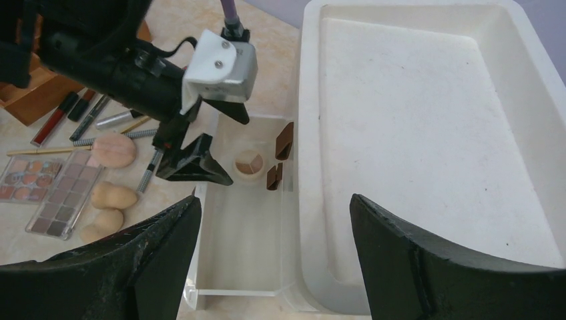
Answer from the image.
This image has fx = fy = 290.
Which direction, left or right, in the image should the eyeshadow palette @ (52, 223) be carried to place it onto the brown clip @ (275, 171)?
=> Right.
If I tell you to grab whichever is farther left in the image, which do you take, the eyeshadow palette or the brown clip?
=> The eyeshadow palette.
